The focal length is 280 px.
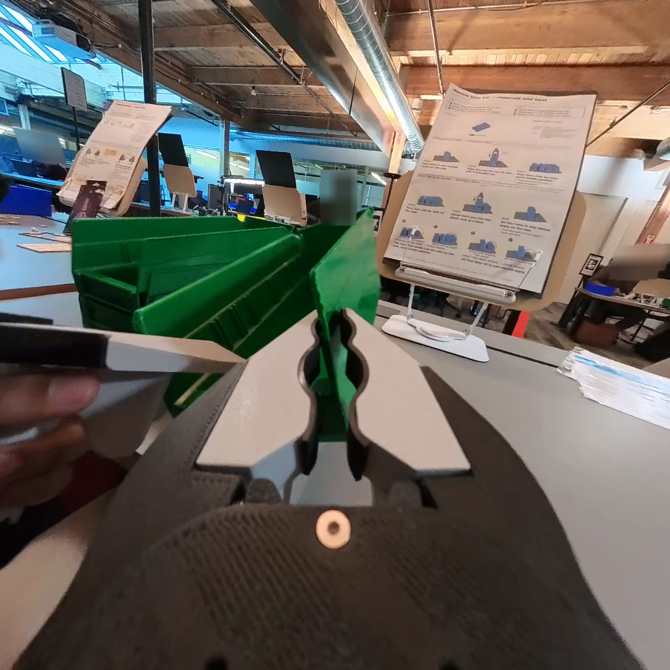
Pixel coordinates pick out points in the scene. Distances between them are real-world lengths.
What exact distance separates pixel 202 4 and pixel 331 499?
6461 mm

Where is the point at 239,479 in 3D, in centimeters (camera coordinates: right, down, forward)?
(-2.1, 3.2, 6.2)

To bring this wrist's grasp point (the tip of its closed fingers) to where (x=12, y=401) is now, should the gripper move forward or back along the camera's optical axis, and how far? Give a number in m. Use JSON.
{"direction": "back", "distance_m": 0.038}

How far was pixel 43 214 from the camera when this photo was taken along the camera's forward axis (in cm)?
121.4

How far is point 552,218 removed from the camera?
1.617 feet

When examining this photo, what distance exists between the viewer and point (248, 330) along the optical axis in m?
0.228

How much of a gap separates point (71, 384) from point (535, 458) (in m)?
0.410

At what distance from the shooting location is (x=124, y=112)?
3.462 feet

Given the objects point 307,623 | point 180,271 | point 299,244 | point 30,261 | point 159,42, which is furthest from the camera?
point 159,42

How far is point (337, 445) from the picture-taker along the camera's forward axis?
0.284m

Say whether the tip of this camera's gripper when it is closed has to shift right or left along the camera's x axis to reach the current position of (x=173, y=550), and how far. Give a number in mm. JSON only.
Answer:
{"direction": "left", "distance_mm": 27}

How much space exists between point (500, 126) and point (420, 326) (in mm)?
439

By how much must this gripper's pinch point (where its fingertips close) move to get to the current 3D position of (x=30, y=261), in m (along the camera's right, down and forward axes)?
(-0.673, -0.148, 0.468)

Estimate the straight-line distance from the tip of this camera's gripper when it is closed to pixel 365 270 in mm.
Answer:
72

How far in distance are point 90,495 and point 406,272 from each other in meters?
0.530

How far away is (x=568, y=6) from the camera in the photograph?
117.65 inches

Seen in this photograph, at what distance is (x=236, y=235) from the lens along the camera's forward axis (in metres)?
0.365

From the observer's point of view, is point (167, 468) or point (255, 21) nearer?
point (167, 468)

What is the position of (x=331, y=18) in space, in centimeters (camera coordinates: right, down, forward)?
(-3.5, -338.6, 300.9)

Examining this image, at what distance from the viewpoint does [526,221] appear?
50.3 cm

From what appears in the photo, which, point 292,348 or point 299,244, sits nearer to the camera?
point 292,348

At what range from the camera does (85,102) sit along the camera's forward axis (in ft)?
10.522

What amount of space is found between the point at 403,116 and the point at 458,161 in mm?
5243

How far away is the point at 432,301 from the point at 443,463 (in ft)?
13.518

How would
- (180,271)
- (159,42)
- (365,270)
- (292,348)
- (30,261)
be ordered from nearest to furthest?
(292,348), (365,270), (180,271), (30,261), (159,42)

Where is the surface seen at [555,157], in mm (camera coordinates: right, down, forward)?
(409, -328, 521)
